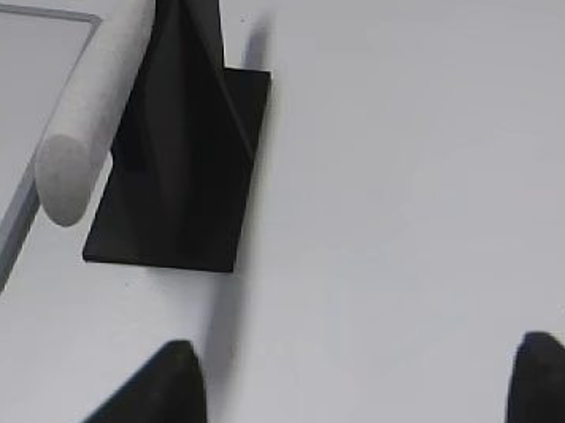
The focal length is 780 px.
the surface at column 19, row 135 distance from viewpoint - 465 millimeters
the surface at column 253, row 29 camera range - 536 millimeters
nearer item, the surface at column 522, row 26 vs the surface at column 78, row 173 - The surface at column 78, row 173
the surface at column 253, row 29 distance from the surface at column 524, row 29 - 188 millimeters
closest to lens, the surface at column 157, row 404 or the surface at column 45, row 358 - The surface at column 157, row 404
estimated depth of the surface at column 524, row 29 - 536 millimeters
